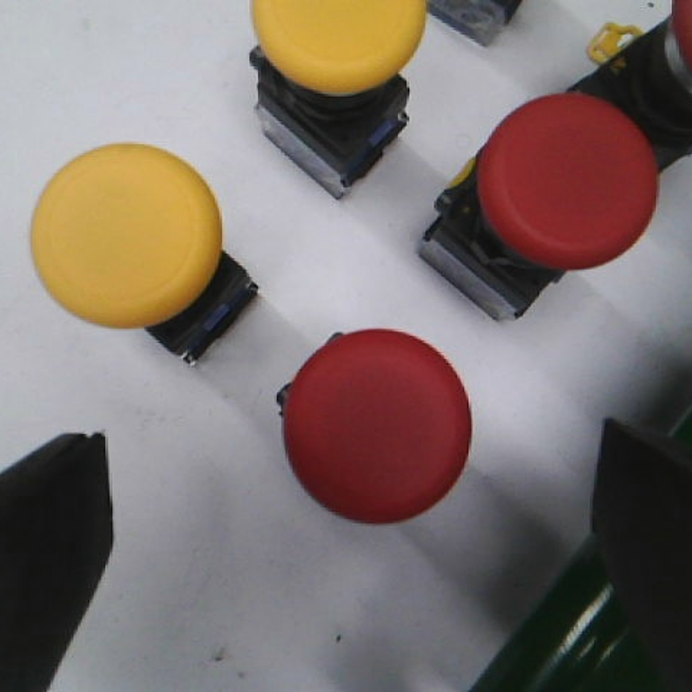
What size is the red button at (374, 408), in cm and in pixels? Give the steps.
Actual size ≈ 3.8 cm
Opposite edges: (361, 330), (393, 522)
Apparent size = sqrt((393 - 361)^2 + (522 - 330)^2) = 195 px
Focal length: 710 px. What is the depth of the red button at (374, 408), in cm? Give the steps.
Depth = focal length * actual size / apparent size = 710 * 3.8 / 195 = 13.8 cm
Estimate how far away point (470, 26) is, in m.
0.228
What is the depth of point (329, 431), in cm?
13.9
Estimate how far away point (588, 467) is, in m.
0.216
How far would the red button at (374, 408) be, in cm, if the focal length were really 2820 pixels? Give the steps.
Depth = focal length * actual size / apparent size = 2820 * 3.8 / 195 = 55.0 cm
